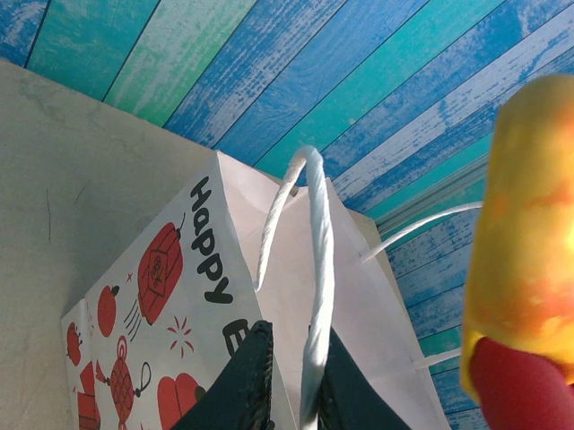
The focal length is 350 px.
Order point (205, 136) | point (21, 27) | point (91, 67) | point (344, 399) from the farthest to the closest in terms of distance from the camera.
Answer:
1. point (205, 136)
2. point (91, 67)
3. point (21, 27)
4. point (344, 399)

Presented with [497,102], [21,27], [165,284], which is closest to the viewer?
[165,284]

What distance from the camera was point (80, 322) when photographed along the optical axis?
0.288m

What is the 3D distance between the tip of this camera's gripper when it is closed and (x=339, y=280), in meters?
0.163

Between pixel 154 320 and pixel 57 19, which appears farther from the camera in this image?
pixel 57 19

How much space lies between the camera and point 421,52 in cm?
55.8

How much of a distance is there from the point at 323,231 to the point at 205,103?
0.531 m

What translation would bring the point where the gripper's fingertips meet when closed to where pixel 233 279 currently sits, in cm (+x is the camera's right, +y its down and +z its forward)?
(-2.5, -0.5, 5.9)

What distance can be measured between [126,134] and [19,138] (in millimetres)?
133

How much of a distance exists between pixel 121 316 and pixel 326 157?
562mm

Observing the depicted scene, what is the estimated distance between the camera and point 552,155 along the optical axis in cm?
9.9

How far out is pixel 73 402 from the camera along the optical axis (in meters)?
0.291

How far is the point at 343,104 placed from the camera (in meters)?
0.617

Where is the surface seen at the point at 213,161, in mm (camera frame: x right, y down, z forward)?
(-38, -27, 178)

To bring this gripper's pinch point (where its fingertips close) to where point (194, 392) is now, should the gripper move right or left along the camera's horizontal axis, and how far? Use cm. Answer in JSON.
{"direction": "left", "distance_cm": 4.6}

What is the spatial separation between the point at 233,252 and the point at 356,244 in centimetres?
11.4

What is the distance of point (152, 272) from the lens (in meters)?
0.206

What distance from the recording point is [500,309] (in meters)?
0.108

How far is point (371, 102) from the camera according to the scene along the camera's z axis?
2.053ft

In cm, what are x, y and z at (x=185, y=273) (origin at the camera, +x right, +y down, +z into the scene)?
(-5.3, 3.0, 18.0)

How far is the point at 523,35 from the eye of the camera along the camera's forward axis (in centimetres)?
56.4

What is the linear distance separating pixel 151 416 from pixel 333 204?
6.72 inches

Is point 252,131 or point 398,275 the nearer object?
point 252,131

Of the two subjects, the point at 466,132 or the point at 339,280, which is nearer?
the point at 339,280

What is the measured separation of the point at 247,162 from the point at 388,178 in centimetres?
35.0

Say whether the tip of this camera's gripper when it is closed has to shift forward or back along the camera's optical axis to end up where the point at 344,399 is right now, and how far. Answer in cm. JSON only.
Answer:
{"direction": "back", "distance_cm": 4.0}

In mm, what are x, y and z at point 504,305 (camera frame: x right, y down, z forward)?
(66, 28, 107)
